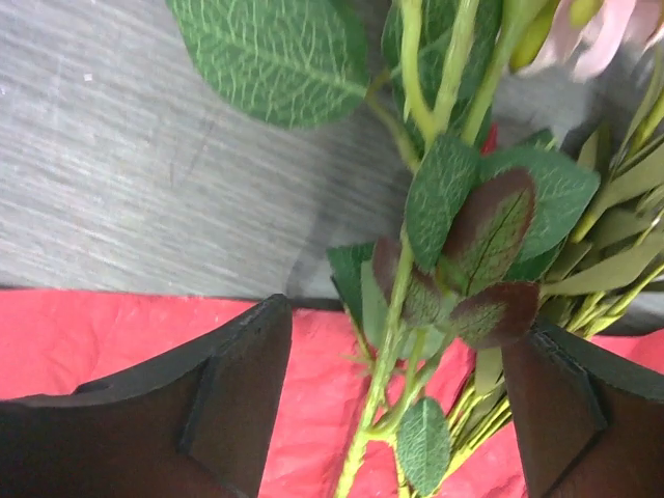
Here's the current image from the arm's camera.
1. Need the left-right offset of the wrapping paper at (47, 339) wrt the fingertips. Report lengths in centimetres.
left: 11.7 centimetres
